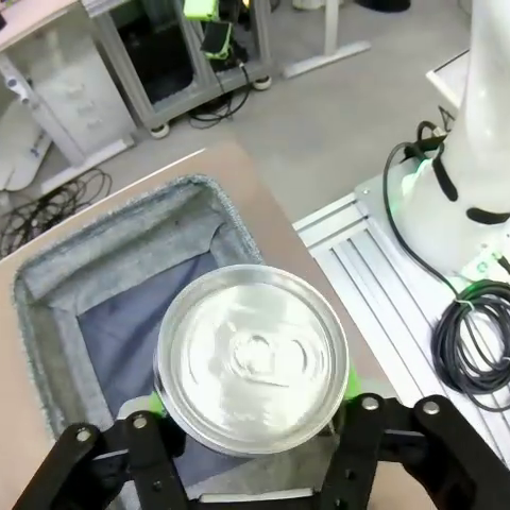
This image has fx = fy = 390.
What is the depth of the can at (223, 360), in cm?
11.7
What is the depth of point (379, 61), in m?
1.606
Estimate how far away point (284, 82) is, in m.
1.605
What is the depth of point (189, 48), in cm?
127.5
